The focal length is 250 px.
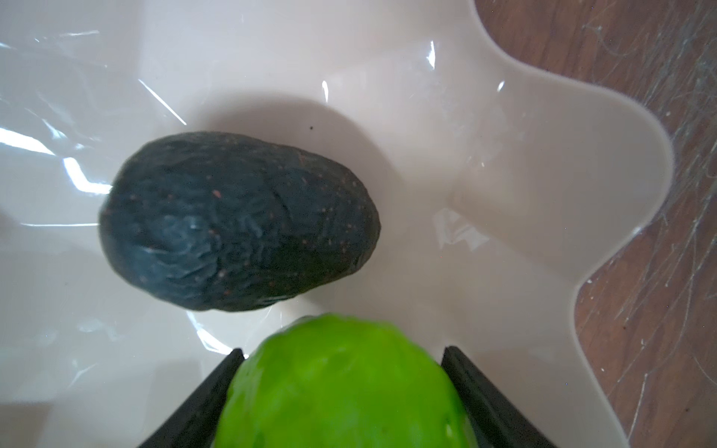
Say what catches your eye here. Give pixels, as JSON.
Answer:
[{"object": "avocado", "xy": [239, 221]}, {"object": "ball", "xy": [340, 387]}]

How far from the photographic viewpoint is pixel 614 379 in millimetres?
156

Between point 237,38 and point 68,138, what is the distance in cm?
7.3

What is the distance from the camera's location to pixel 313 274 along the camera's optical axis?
9.8 cm

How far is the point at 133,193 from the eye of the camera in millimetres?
74

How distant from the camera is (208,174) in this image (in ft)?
0.256

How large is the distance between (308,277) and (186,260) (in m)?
0.041

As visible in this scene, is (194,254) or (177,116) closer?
(194,254)

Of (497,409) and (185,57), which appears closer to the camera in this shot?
(497,409)

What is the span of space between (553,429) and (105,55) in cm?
28.6

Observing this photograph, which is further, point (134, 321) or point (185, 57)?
point (134, 321)

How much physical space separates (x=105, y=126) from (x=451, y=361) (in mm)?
147

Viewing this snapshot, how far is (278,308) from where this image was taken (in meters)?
0.125

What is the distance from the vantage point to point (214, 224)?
0.075m

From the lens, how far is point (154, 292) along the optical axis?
0.254 ft

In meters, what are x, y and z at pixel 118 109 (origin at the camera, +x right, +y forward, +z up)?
(-0.083, 0.092, 0.038)

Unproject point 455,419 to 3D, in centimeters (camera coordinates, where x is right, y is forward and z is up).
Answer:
(3.1, 7.0, -5.2)

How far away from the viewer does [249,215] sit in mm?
80
